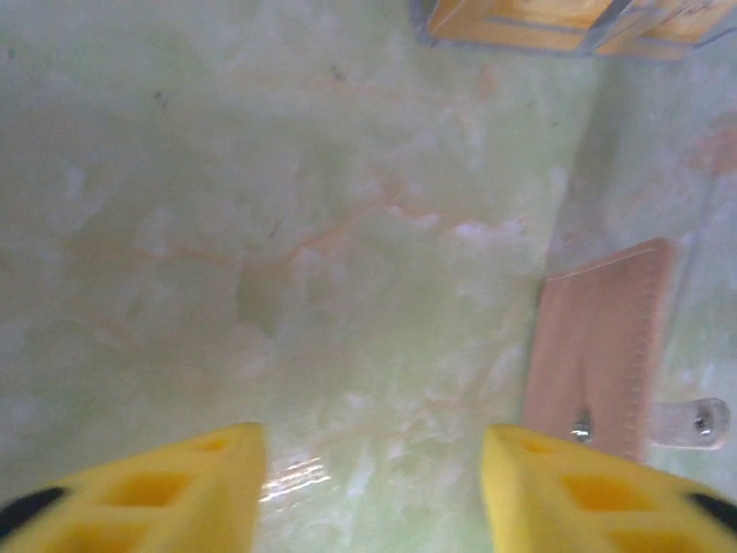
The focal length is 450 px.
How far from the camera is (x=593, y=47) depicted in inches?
8.06

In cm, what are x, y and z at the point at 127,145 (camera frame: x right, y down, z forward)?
(-5.7, -3.1, 10.6)

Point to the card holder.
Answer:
[600,357]

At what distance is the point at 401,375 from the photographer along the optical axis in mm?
151

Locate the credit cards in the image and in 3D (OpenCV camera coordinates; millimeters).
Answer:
(541, 23), at (67, -97, 172)

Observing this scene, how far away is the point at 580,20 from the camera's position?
0.181m

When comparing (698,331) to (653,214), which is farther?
(698,331)

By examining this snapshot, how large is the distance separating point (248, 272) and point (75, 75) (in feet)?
0.195

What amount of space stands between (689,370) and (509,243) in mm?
175

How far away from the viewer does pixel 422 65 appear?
6.12 inches

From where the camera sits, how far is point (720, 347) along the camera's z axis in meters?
0.291

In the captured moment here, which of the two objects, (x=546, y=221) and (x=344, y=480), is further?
(x=546, y=221)

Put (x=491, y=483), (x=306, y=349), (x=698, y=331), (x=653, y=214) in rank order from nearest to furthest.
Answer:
1. (x=491, y=483)
2. (x=306, y=349)
3. (x=653, y=214)
4. (x=698, y=331)

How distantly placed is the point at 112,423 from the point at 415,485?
0.321 feet

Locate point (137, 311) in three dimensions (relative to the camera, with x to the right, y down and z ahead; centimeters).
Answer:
(-5.5, 0.8, 10.8)

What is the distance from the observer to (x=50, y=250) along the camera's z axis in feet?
0.323

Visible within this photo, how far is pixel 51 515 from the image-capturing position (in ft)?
0.186

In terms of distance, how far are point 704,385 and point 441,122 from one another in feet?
0.820

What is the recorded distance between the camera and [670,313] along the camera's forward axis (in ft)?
0.835
